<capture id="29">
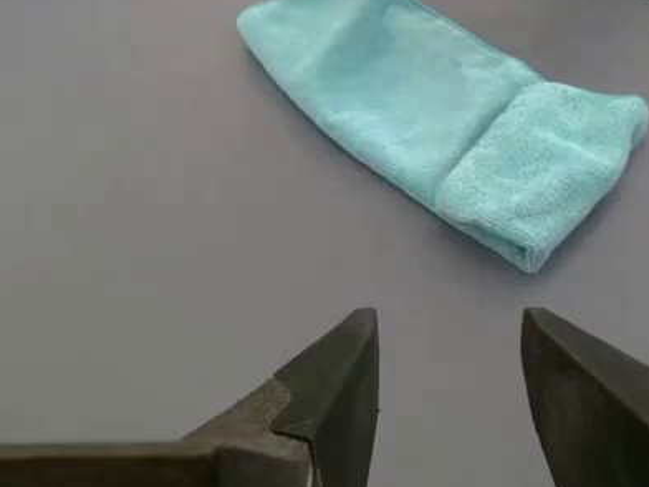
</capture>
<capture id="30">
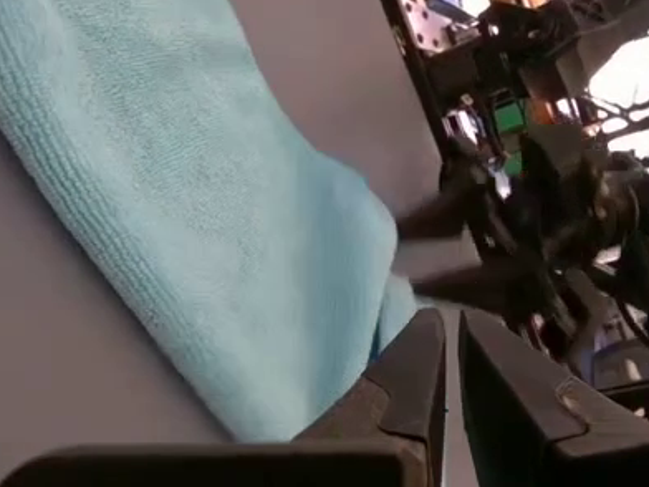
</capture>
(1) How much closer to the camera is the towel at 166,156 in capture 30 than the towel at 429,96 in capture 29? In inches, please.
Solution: 6.0
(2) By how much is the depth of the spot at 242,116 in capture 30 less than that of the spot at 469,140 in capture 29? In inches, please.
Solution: 2.8
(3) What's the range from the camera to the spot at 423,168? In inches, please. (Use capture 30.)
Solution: 20.0
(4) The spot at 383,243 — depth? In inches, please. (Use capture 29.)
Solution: 12.3
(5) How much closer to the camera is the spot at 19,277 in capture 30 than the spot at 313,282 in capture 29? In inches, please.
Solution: 4.8
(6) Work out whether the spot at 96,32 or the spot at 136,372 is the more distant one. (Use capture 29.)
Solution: spot at 96,32
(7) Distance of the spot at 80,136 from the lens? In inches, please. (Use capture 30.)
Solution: 7.6
